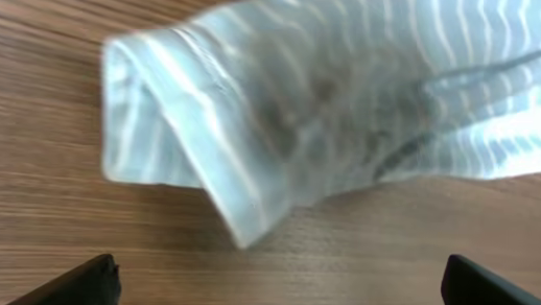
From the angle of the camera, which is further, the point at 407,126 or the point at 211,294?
the point at 211,294

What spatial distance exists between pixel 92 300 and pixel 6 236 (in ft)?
0.274

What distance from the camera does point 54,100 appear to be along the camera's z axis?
12.1 centimetres

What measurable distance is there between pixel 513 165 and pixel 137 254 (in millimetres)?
209

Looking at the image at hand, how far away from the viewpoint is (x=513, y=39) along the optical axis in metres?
0.156

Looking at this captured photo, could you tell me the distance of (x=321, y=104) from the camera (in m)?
0.141

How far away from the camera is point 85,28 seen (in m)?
0.113

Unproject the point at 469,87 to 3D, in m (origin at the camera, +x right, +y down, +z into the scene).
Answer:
(0.096, -0.031, 0.159)

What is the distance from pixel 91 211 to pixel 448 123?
6.64 inches

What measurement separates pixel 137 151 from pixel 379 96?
0.342 ft

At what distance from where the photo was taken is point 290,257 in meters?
0.190

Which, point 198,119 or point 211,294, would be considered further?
point 211,294

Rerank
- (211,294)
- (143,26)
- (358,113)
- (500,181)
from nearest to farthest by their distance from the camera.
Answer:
1. (143,26)
2. (358,113)
3. (211,294)
4. (500,181)

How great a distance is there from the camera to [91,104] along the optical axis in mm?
125

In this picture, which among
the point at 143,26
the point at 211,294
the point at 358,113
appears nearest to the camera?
the point at 143,26

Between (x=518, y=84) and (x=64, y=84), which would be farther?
(x=518, y=84)

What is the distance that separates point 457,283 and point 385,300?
169 mm

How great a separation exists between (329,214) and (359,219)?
0.021 meters

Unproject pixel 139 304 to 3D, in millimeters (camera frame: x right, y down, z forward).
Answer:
(-67, 78, 175)

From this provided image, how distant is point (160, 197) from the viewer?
15.0cm

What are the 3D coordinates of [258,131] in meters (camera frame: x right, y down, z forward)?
(-0.005, -0.009, 0.138)

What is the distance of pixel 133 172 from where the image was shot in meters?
0.140

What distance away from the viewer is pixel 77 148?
0.429 ft
